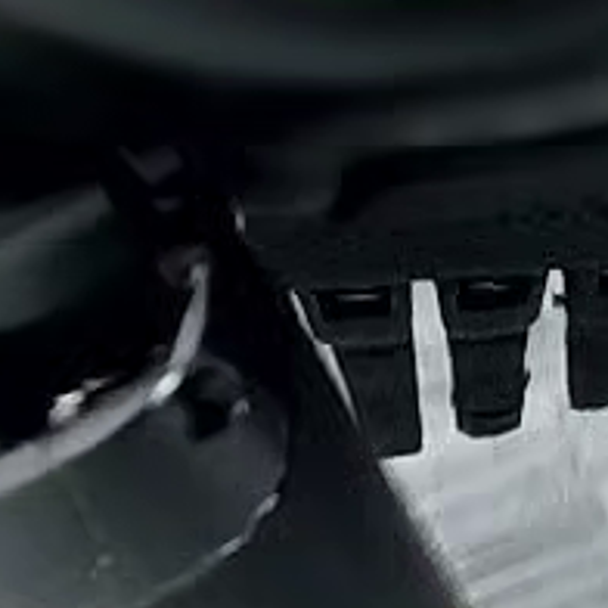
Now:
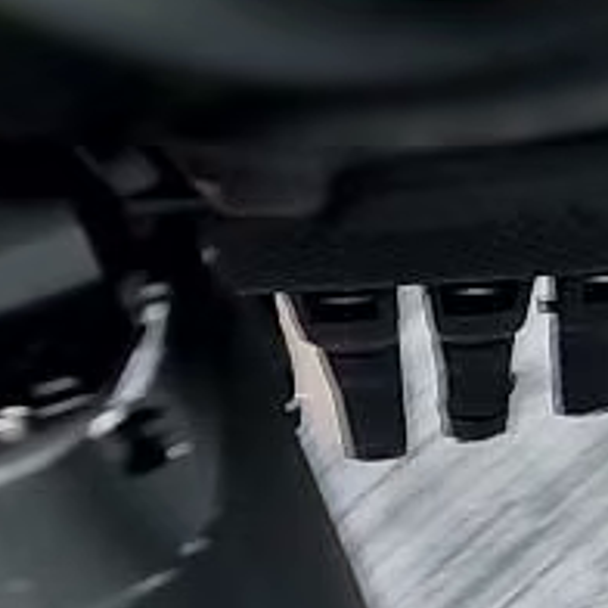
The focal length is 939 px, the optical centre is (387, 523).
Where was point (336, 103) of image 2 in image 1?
on the gripper
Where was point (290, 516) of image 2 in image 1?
on the gripper
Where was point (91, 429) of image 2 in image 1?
moved
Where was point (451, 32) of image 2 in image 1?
on the gripper
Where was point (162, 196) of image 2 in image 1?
on the gripper
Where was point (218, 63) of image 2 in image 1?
on the gripper
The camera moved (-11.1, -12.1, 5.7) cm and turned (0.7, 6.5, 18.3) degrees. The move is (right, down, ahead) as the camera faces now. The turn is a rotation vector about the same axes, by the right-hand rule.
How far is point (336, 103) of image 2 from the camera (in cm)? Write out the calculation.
Same point in image 1: it moves with the camera, so can't triangulate
Depth by eye ≈ 5.3 cm
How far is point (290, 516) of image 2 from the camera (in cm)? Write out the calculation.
Same point in image 1: it moves with the camera, so can't triangulate
Depth by eye ≈ 8.0 cm
